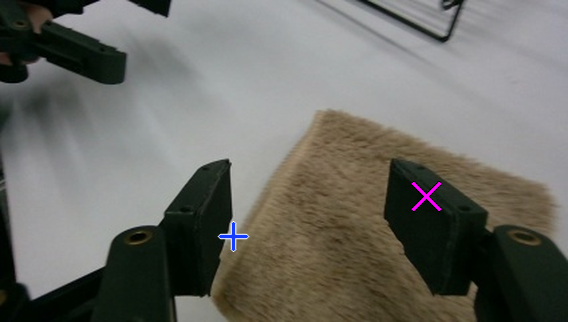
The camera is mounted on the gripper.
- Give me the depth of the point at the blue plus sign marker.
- 164 millimeters
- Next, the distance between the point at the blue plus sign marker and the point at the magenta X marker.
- 114 millimeters
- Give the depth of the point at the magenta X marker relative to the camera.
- 77 millimeters
